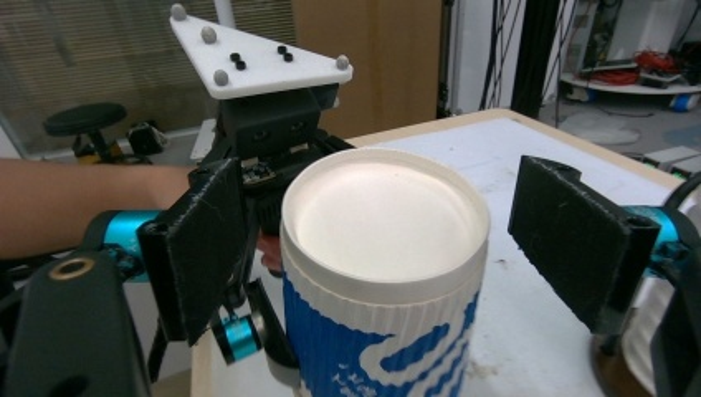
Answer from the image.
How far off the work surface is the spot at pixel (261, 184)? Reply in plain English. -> It's 15.2 centimeters up.
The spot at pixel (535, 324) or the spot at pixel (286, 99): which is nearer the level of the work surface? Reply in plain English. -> It's the spot at pixel (535, 324).
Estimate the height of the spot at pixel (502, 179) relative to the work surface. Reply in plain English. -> Its height is 0.0 centimeters.
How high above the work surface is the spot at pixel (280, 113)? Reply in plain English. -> It's 18.3 centimeters up.
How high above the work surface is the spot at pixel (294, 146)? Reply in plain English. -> It's 16.0 centimeters up.
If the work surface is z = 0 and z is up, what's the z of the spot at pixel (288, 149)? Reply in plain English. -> Its height is 15.9 centimeters.
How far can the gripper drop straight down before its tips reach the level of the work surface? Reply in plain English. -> I'd estimate 16.5 centimeters.
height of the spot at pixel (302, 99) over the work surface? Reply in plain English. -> Its height is 18.6 centimeters.
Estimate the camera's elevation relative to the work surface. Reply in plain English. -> The camera is at 23.2 centimeters.
